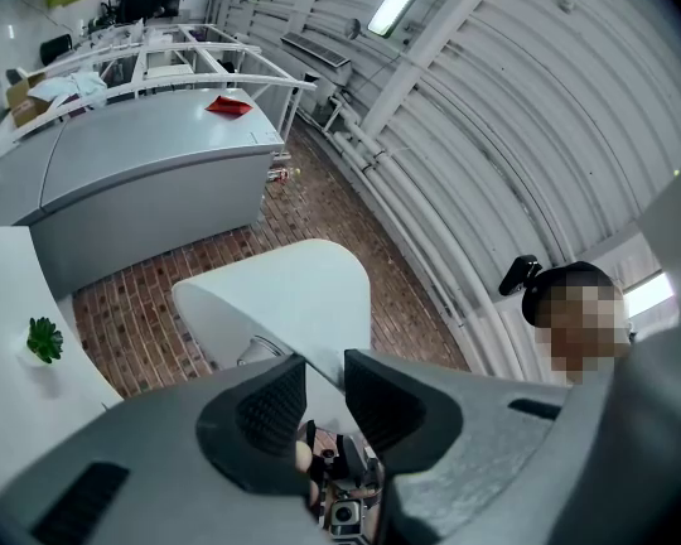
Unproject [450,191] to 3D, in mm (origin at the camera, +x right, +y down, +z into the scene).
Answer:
(988, -700, 1492)

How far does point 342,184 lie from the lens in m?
1.70

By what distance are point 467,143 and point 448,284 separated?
1163 mm

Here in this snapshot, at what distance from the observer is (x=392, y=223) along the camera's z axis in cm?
156.9

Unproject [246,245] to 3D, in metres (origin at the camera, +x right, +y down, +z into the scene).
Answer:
(-0.555, -0.157, 1.038)

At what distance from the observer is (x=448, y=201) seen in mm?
1548

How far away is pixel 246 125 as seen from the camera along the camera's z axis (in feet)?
1.83

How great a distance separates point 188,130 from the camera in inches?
16.84

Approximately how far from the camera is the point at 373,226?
166.8 cm

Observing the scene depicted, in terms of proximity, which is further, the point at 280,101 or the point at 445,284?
the point at 445,284

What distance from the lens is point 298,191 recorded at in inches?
55.11

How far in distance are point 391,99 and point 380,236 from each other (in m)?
1.26

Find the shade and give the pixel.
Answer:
[284, 299]

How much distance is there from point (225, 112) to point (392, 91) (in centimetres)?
147.4

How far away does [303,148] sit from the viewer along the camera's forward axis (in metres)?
1.66

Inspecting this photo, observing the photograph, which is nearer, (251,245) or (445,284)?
(251,245)

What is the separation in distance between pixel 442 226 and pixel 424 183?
1.853 ft

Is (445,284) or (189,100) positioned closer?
(189,100)
